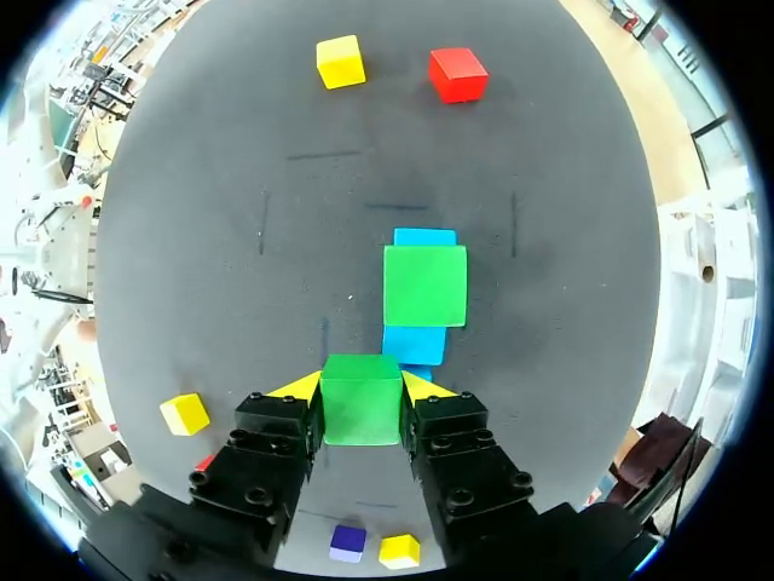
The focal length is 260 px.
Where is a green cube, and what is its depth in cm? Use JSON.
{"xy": [426, 277], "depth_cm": 8.9}
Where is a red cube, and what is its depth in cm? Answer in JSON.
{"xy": [457, 75], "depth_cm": 11.3}
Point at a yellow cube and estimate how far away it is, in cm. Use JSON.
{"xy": [184, 412], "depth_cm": 14.8}
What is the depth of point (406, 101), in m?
0.146
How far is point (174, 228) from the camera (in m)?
0.173
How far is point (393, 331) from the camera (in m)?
0.120
